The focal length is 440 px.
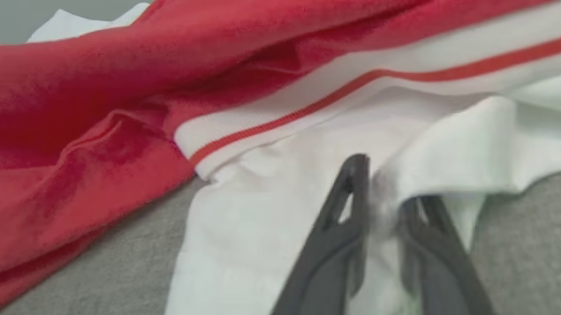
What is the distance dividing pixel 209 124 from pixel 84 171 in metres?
0.044

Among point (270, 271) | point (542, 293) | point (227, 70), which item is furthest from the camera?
point (227, 70)

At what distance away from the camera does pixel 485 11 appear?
0.092 m

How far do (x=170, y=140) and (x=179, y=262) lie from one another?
48 mm

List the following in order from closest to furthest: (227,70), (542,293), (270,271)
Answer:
(542,293)
(270,271)
(227,70)

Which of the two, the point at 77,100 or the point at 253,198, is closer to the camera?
the point at 253,198

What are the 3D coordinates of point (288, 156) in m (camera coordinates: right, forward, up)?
(0.003, 0.132, 0.000)

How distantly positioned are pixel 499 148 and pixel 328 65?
0.181 feet

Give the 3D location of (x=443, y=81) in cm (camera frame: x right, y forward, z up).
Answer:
(4.1, 10.4, 1.9)

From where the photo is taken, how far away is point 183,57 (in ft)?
0.432

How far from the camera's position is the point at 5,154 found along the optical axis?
7.15 inches

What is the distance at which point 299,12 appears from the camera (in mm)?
110

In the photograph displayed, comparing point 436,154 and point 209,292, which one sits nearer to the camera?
point 436,154

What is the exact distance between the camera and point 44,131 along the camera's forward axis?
0.171 meters

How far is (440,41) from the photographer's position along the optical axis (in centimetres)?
10.1

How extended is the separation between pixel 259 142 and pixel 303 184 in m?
0.023

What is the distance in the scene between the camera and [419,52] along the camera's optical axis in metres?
0.105

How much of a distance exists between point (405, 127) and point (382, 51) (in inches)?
0.90

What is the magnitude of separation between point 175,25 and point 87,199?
64 millimetres

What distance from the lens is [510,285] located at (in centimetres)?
8.6

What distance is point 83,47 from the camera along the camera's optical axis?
143 millimetres

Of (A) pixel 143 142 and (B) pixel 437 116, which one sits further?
(A) pixel 143 142

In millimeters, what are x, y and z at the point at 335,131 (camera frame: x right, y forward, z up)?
(17, 133, 8)
